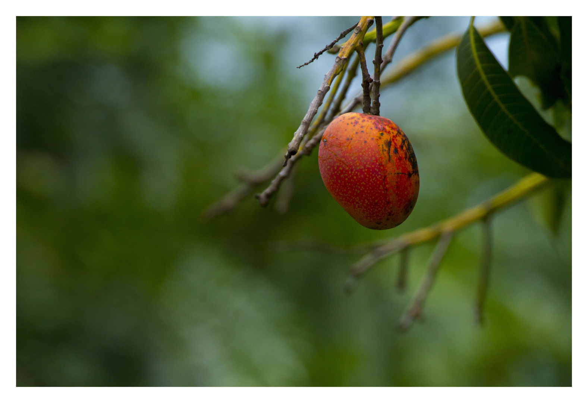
Operator: Is the breadth of the green leaf located at (508, 111) smaller than 0.03 metres?
A) No
B) Yes
Robot: A
Operator: What's the z-distance of the green leaf located at (508, 111) from the camera?
A) 0.91 metres
B) 0.22 metres
C) 0.44 metres
Robot: C
